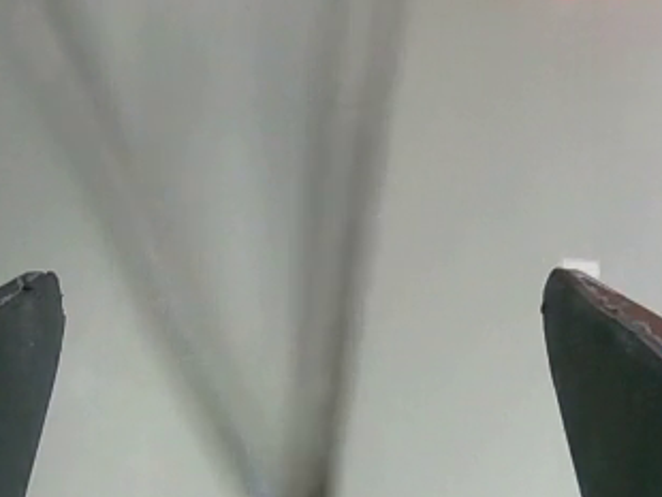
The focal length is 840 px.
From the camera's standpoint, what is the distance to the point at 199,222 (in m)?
0.276

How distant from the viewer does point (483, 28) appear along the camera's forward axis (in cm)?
29.8

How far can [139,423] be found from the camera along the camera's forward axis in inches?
11.11

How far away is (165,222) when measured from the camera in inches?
10.68

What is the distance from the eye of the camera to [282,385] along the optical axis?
29.8 centimetres

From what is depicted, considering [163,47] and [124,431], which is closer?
[163,47]

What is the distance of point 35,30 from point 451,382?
19.5 centimetres

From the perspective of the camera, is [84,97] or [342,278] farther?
[342,278]

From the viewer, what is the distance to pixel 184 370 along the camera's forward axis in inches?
11.17

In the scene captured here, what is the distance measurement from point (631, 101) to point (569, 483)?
157mm

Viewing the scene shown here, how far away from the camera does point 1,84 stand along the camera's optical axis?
24.4cm

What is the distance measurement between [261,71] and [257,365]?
0.333 feet

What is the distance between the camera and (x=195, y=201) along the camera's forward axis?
273mm

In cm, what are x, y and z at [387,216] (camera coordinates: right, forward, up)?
(2.0, 29.9, 1.2)

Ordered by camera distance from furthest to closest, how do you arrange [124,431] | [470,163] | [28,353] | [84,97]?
1. [470,163]
2. [124,431]
3. [84,97]
4. [28,353]

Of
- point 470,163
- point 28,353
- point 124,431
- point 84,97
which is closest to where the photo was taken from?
point 28,353

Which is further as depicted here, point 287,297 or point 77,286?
point 287,297

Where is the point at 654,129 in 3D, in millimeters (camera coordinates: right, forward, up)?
(129, 334, 48)

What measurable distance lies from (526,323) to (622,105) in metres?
0.093

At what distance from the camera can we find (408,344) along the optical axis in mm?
313

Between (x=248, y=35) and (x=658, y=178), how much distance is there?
17.9 centimetres

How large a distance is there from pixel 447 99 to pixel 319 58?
5.1 cm

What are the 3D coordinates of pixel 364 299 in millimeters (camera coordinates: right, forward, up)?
(12, 303, -18)
